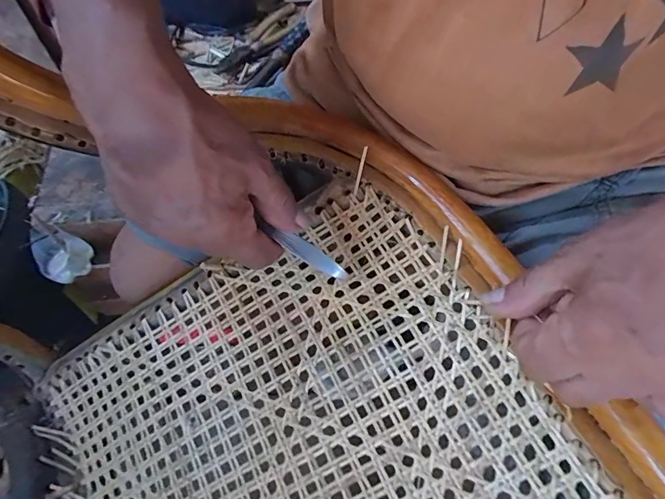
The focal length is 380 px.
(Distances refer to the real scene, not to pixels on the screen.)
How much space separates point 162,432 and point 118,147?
0.224 m

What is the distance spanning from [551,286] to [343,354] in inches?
5.41

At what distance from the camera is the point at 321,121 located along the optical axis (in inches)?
12.26

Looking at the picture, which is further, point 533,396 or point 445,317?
point 445,317

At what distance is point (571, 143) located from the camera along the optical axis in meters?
0.231

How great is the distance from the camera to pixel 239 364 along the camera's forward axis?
11.39 inches

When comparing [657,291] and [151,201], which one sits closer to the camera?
[657,291]

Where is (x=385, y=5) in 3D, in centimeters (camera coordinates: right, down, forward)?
(3.1, -14.3, 22.6)

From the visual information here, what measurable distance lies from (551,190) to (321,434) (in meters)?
0.237

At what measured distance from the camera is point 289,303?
0.290m

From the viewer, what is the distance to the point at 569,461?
21.0 cm

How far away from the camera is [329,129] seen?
1.013 ft

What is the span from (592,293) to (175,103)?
20.5cm

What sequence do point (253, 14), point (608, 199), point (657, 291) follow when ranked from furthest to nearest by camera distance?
point (253, 14) > point (608, 199) > point (657, 291)

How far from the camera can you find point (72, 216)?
0.432m

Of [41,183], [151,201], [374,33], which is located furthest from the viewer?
[41,183]

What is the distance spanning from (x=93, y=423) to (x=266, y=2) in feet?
1.989

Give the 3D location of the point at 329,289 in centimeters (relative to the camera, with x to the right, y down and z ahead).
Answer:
(-0.2, 3.0, 28.4)

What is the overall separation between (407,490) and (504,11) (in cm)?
27.1

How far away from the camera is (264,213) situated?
22.3cm

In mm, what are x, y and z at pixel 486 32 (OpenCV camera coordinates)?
(81, -114, 202)

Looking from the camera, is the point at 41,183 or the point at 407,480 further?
the point at 41,183

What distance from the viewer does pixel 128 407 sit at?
311mm
